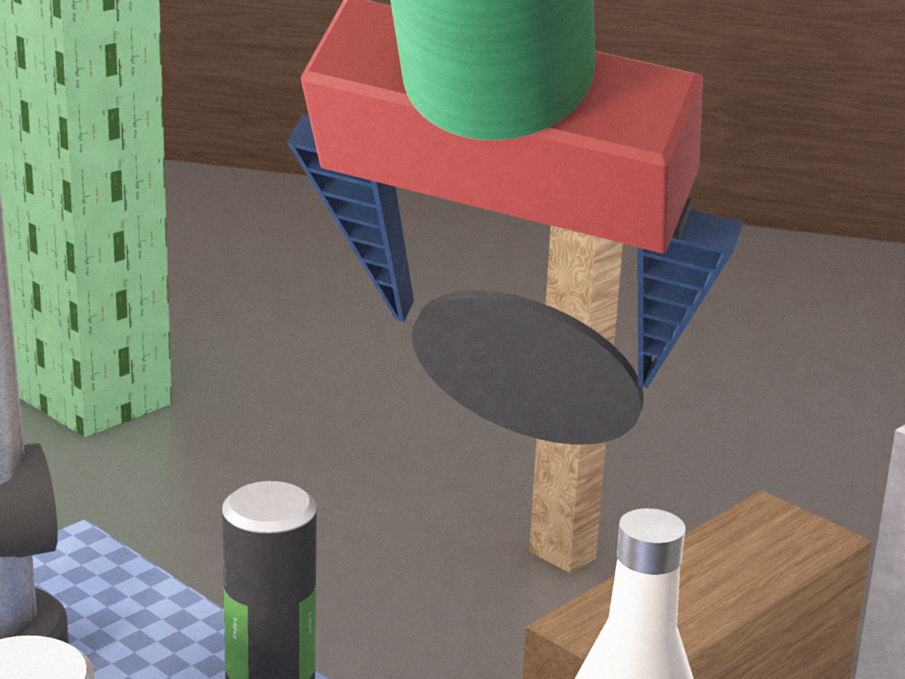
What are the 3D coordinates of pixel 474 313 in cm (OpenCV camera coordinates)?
(0.9, -1.1, 74.5)

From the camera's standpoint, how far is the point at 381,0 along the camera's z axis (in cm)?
414.5

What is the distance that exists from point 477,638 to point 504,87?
2.143 meters

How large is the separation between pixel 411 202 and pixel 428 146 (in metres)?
3.610

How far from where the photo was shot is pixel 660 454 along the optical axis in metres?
3.180

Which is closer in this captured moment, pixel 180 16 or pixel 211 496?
pixel 211 496

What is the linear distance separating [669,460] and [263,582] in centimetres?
219.6

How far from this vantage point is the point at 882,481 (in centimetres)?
312.4

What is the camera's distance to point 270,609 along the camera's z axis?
1.028 meters

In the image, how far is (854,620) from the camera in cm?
249.2

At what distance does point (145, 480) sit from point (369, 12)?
246.3 centimetres

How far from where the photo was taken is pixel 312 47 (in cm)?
422.7

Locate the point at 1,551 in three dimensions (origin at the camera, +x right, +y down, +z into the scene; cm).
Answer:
(-25.7, 12.1, 103.7)

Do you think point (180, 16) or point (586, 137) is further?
point (180, 16)

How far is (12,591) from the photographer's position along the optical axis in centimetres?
105.8

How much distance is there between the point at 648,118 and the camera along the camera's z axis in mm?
601

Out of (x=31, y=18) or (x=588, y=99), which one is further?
(x=31, y=18)
